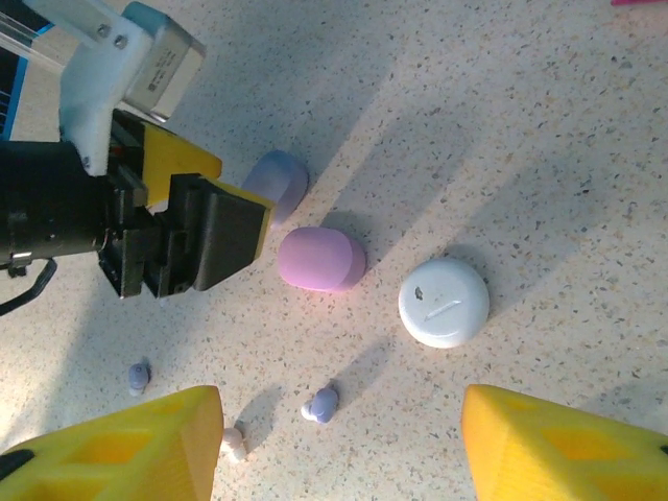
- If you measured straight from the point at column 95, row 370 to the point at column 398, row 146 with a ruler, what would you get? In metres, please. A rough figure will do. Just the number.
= 0.37
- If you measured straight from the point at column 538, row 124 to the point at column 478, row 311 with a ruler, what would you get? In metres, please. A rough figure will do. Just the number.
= 0.11
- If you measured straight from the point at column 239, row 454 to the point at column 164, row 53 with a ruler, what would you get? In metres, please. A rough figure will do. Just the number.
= 0.26
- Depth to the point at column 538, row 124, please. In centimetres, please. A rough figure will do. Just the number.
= 23
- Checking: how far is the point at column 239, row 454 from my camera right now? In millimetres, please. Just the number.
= 288
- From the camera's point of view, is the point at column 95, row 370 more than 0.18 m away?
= Yep.
